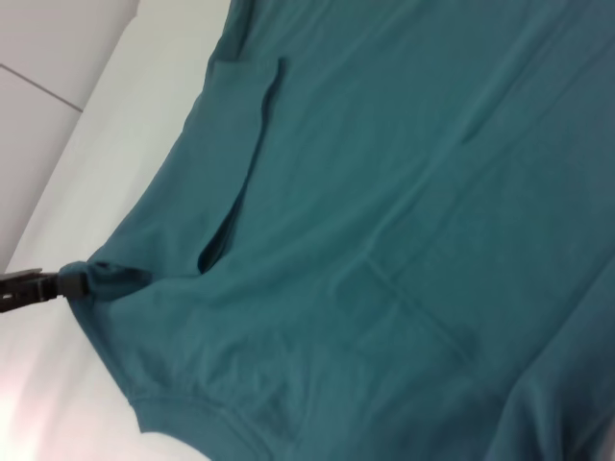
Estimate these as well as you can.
(1) I'm trying to figure out if the spot at pixel (x=547, y=372) or the spot at pixel (x=20, y=263) is closer to the camera. Which?
Solution: The spot at pixel (x=547, y=372).
(2) Which of the spot at pixel (x=479, y=434) and the spot at pixel (x=348, y=366) is at the greater distance from the camera?
Solution: The spot at pixel (x=348, y=366).
(3) Tell me how far it is between the spot at pixel (x=547, y=372) and the spot at pixel (x=332, y=111).
Solution: 0.230 m.
